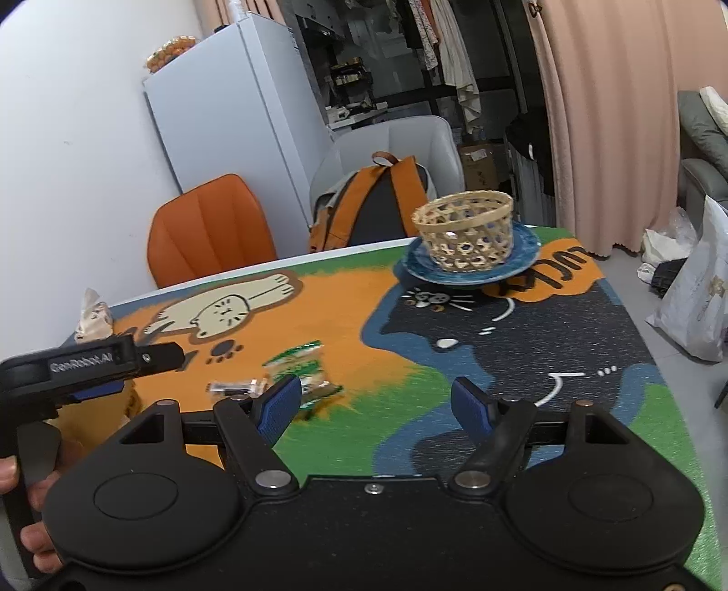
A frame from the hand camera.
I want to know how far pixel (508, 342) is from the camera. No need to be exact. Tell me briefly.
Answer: Estimated at 0.28 m.
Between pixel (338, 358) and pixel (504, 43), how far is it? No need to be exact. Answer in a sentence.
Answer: I get 3.15 m.
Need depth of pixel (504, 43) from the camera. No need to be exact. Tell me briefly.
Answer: Looks like 2.16 m.
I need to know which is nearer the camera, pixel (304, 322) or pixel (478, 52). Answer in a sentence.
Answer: That's pixel (304, 322).
